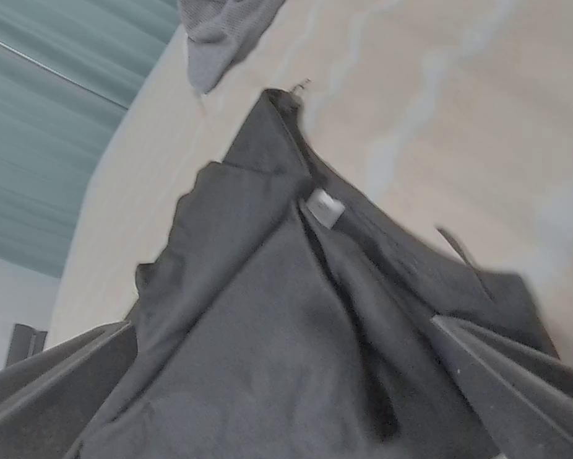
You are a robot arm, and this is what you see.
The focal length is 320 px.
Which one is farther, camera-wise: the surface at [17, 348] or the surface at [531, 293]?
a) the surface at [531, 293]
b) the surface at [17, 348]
b) the surface at [17, 348]
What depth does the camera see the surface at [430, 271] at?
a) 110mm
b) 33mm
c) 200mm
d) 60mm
a) 110mm
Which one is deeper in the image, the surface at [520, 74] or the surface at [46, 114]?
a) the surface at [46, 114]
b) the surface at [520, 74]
a) the surface at [46, 114]
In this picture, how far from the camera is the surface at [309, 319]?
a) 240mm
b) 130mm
b) 130mm
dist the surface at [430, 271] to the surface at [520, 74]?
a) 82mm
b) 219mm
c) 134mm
a) 82mm
